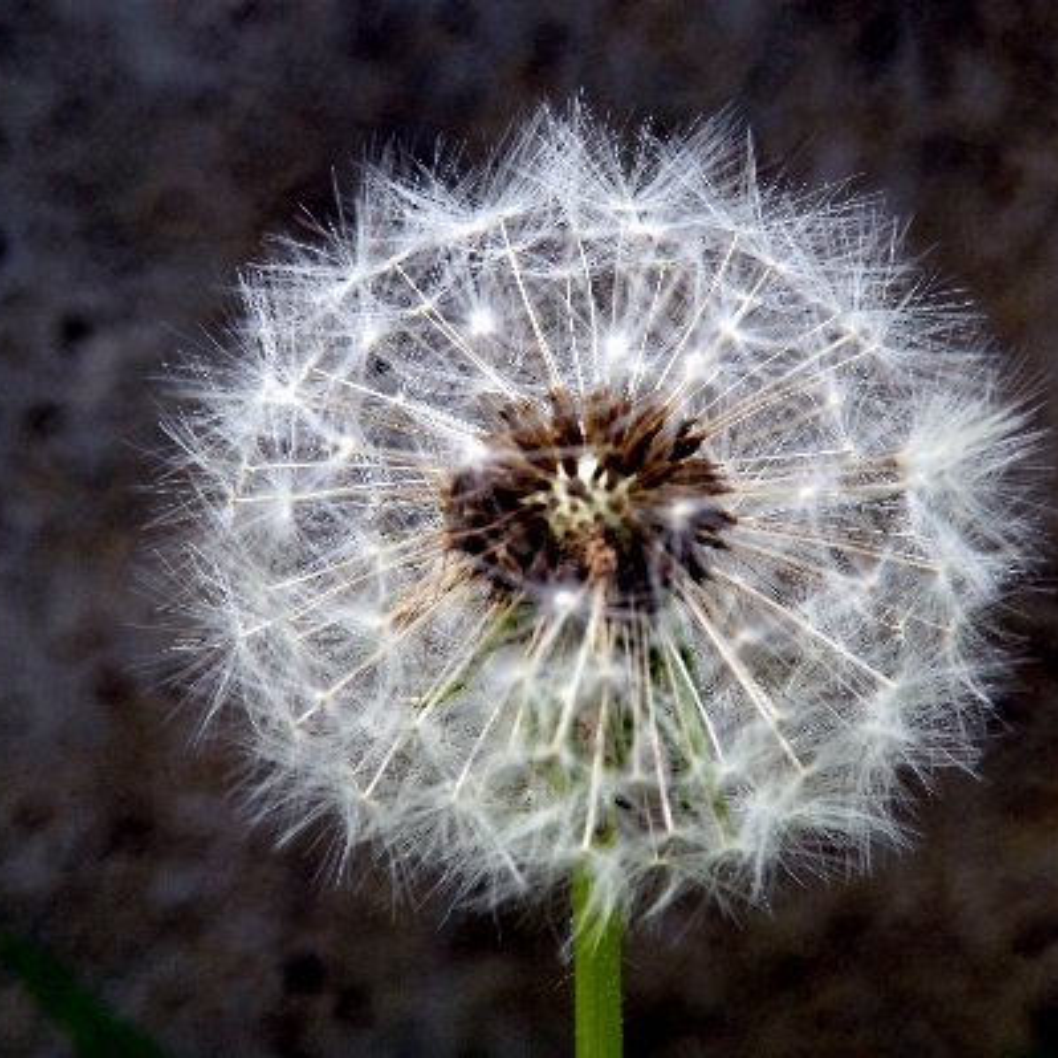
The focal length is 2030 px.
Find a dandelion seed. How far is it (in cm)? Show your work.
Pixel: (603, 521)
Edge pixels: (189, 505), (1024, 544)
Apparent size = sqrt((1024 - 189)**2 + (544 - 505)**2) = 836 px
Actual size ~ 4.4 cm
Distance = focal length * actual size / apparent size = 2030 * 4.4 / 836 = 10.7 cm
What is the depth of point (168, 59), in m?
0.124
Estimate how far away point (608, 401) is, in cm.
10.4
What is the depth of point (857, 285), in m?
0.108
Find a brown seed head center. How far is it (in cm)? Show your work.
Pixel: (589, 499)
Edge pixels: (444, 505), (727, 491)
Apparent size = sqrt((727 - 444)**2 + (505 - 491)**2) = 283 px
Actual size ~ 1.4 cm
Distance = focal length * actual size / apparent size = 2030 * 1.4 / 283 = 10.0 cm
